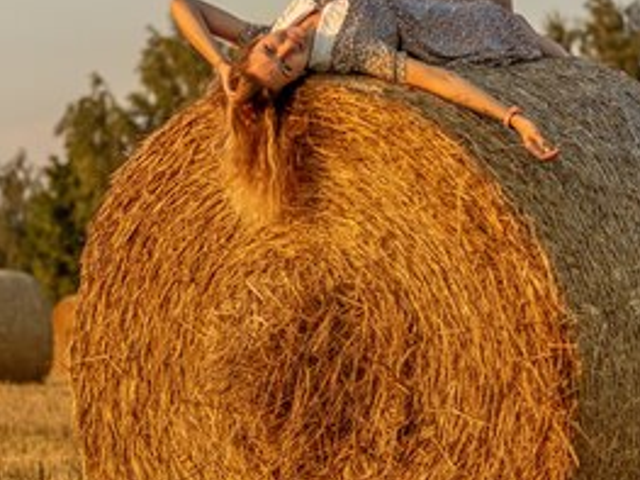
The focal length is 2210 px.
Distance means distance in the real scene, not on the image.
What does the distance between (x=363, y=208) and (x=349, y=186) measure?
101mm

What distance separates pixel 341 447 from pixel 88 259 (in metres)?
1.54

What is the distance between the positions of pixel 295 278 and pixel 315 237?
0.17 m

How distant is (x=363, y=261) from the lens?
806 cm

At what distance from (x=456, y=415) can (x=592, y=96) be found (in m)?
1.47

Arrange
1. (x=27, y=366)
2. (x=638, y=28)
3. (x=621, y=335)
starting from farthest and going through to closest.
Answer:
(x=638, y=28)
(x=27, y=366)
(x=621, y=335)

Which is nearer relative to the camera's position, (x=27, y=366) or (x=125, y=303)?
(x=125, y=303)

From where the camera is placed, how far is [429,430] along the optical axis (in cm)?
787

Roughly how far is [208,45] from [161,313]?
1.20m

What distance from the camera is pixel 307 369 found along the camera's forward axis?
26.6 feet

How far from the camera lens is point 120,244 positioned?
8.92 m

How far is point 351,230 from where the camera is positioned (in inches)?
319

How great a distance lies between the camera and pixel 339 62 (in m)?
8.16

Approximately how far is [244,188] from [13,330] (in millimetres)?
16895

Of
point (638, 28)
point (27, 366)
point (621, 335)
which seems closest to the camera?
point (621, 335)

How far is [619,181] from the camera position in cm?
809

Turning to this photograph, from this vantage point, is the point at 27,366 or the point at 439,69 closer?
the point at 439,69

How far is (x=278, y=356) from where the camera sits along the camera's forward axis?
26.9 feet

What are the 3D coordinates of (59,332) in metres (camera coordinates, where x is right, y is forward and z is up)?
(-3.82, 32.24, -1.36)

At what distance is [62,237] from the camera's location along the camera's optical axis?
5706 cm

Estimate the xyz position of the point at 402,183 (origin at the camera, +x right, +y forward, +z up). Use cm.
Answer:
(30, 797, 20)

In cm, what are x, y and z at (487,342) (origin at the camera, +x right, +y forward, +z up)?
(58, 770, -36)

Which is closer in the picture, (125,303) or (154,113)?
(125,303)
